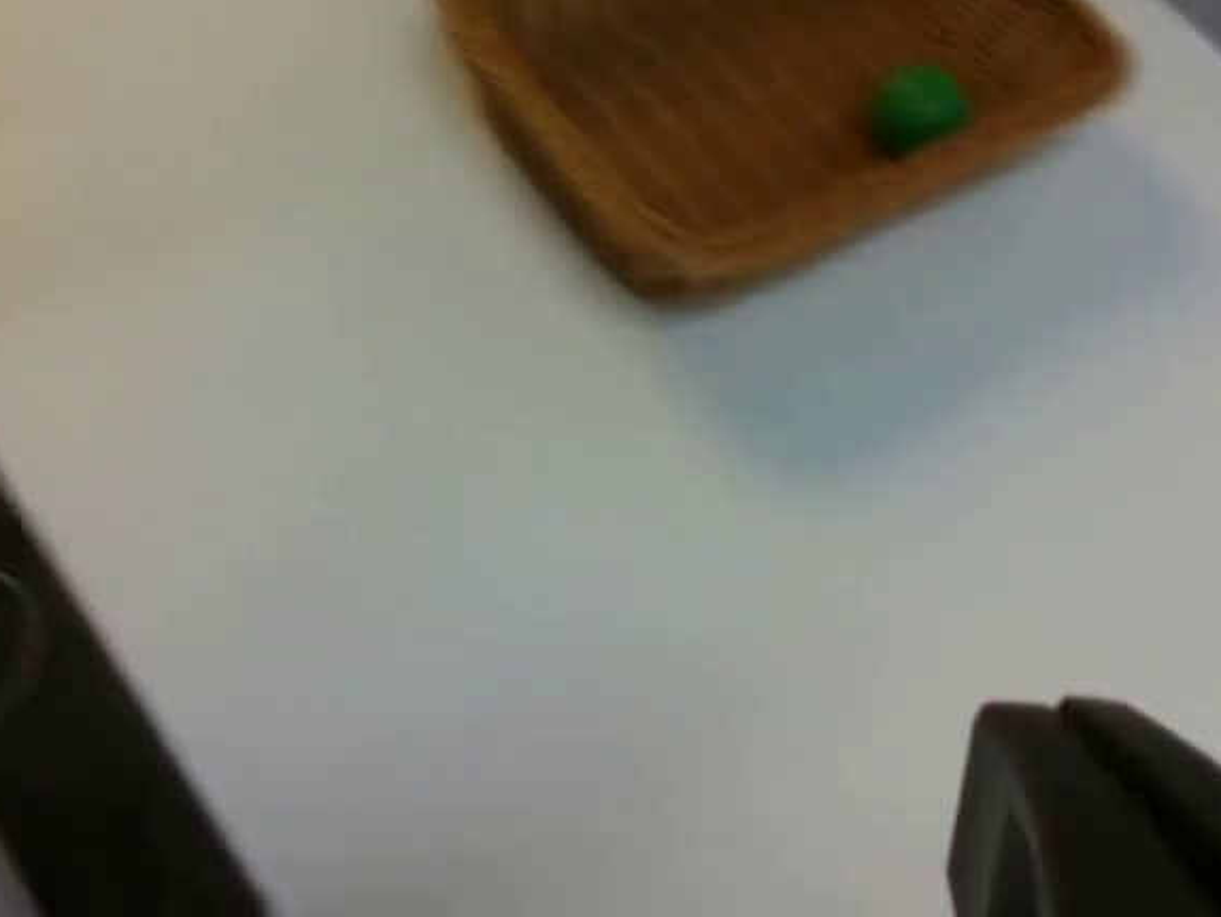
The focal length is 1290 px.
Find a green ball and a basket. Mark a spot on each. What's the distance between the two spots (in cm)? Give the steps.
Green ball: pixel (917, 103), depth ≈ 59.3 cm
Basket: pixel (677, 56), depth ≈ 63.4 cm
Offset across the image ≈ 11.1 cm
Depth offset = 63.4 - 59.3 = 4.1 cm
Distance = √(offset across the image² + depth offset²) = √(11.1² + 4.1²) = 11.8 cm
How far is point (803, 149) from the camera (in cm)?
61.9
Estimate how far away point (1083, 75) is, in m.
0.602
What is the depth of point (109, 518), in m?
0.472
